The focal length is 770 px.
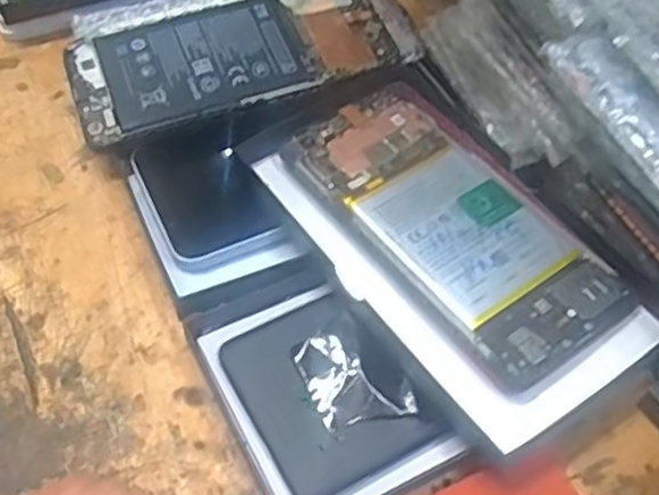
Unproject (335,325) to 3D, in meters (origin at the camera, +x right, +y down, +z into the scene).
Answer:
(0.002, 0.033, 0.326)

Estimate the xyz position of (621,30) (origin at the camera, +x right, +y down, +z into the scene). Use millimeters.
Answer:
(102, -76, 279)

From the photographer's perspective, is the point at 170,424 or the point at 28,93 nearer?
the point at 170,424

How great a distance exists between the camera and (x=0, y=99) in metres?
0.408

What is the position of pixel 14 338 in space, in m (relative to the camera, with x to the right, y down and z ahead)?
(-0.136, 0.040, 0.321)

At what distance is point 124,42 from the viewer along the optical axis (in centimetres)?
38.9

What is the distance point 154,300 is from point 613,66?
208 millimetres

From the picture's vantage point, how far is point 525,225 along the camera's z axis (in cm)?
33.8

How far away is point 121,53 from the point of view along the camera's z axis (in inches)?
15.14

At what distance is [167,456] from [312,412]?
6.0 cm

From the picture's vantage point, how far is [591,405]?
0.293 metres

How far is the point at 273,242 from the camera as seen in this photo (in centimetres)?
35.2

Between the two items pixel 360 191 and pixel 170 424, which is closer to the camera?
pixel 170 424

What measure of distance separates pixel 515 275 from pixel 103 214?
0.628ft

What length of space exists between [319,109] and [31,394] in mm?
184

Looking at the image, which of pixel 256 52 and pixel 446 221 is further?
pixel 256 52

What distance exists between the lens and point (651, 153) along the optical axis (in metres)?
0.266

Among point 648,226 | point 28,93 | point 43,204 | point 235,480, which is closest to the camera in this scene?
point 235,480

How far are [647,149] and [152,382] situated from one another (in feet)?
0.677

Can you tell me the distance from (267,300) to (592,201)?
14.9 cm

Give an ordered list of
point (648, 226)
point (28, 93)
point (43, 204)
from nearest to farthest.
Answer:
1. point (648, 226)
2. point (43, 204)
3. point (28, 93)

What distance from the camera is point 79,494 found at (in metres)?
0.260

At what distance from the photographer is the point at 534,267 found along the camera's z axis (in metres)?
0.324
